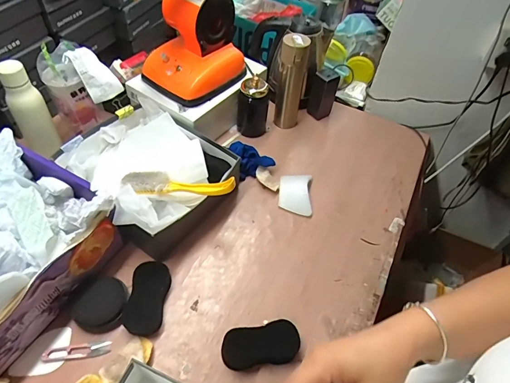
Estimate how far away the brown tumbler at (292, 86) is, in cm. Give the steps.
Opposite edges: (297, 33), (285, 128)
Actual span: about 24.4 cm
Span in the image = sqrt((297 - 285)^2 + (128 - 33)^2) = 96 px
Focal length: about 360 px
Depth = focal length * actual span / span in the image = 360 * 24.4 / 96 = 91.5 cm
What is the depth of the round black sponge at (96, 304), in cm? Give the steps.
Opposite edges: (71, 305), (125, 305)
Actual span: about 9.3 cm
Span in the image = 125 - 71 = 54 px
Depth = focal length * actual span / span in the image = 360 * 9.3 / 54 = 62.0 cm
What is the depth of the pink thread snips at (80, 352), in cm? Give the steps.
Opposite edges: (41, 354), (110, 345)
Actual span: about 11.4 cm
Span in the image = sqrt((110 - 41)^2 + (354 - 345)^2) = 70 px
Depth = focal length * actual span / span in the image = 360 * 11.4 / 70 = 58.6 cm
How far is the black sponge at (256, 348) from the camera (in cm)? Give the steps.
Opposite edges: (221, 354), (300, 338)
Actual span: about 13.6 cm
Span in the image = sqrt((300 - 221)^2 + (354 - 338)^2) = 81 px
Depth = focal length * actual span / span in the image = 360 * 13.6 / 81 = 60.4 cm
